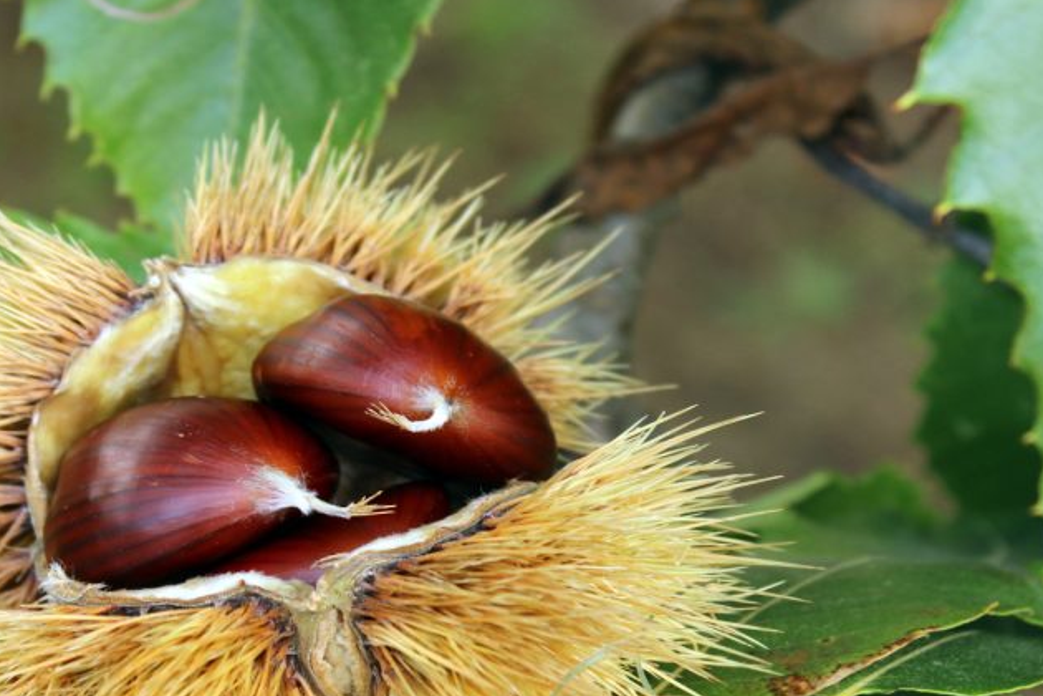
Give the 3D distance separating the brown chestnut at 182,489 and the green leaf at 848,633. Report lengths in millimetres. Return JSON.
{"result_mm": 64}

Please tell me how long the brown chestnut at 182,489 is. Report lengths in millimetres. Return JSON.
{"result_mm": 27}

What size is the glossy chestnut shell at 409,388 along its longest edge (millimetres)? Return JSON.
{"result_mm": 29}

Between the glossy chestnut shell at 409,388 and the spiny husk at 67,307, what's the distance (millimetres)? Return JSON.
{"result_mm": 41}

